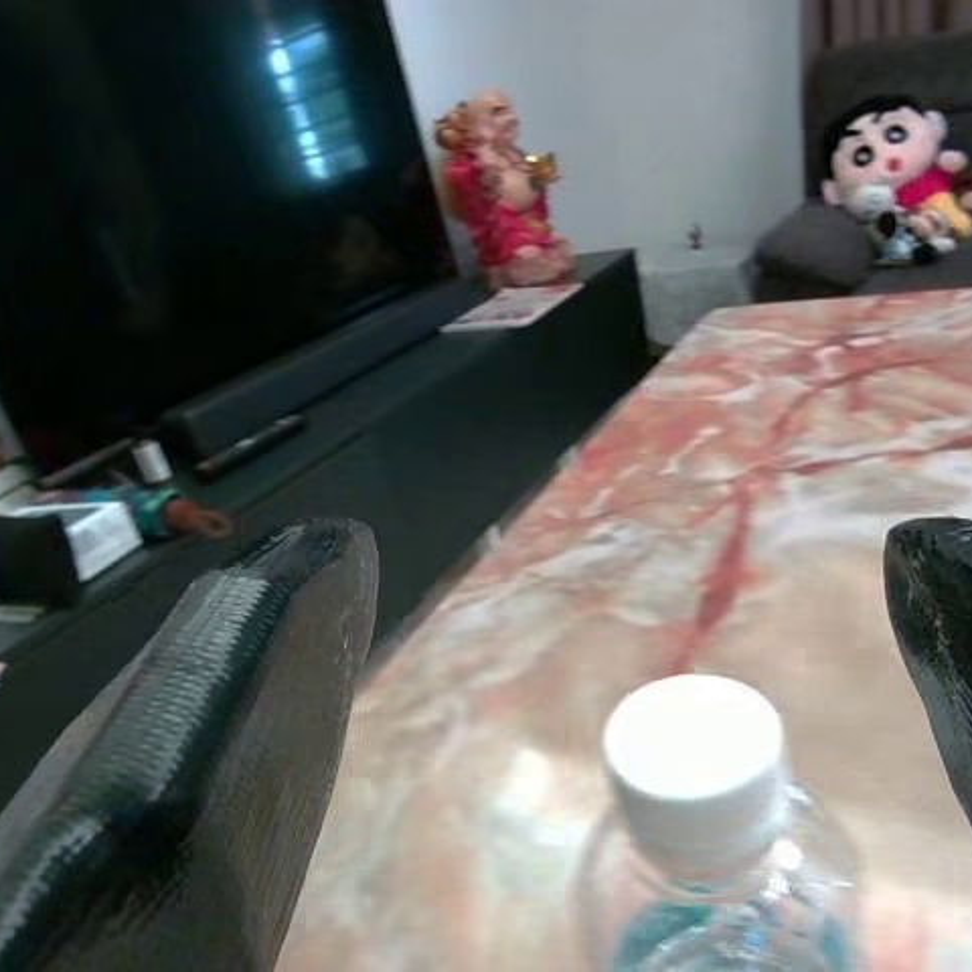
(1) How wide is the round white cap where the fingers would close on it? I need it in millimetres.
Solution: Roughly 27 mm
